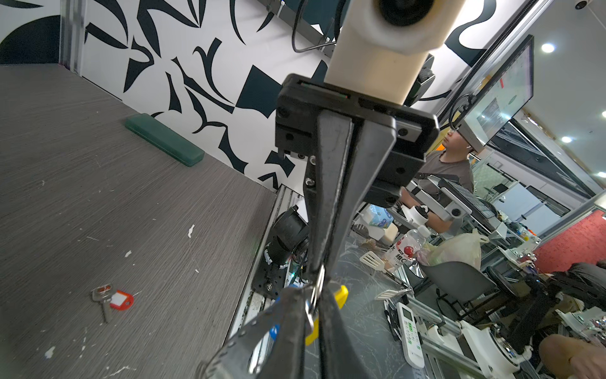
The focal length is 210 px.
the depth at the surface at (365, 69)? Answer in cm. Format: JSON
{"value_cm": 11.5}
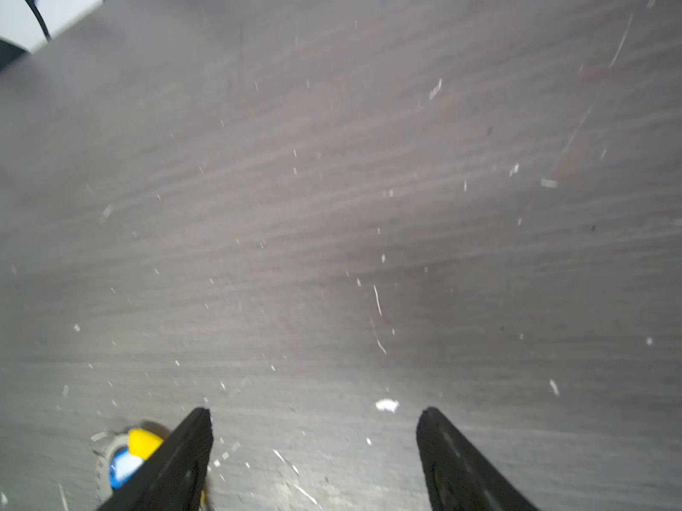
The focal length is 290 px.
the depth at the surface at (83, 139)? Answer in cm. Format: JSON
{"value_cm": 34.3}
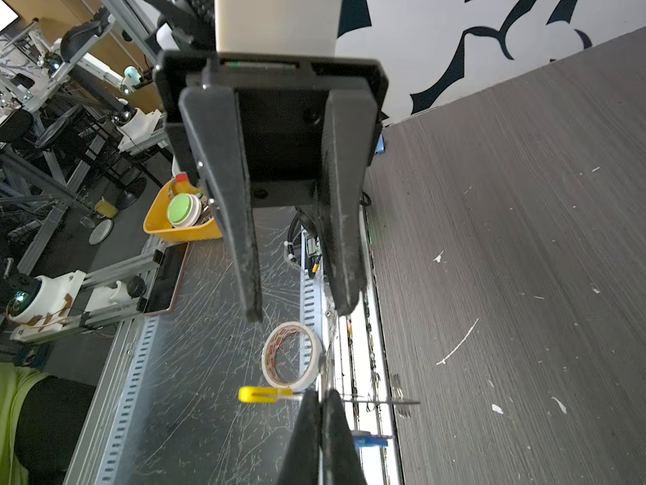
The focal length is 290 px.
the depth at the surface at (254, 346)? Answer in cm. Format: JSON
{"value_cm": 47.9}
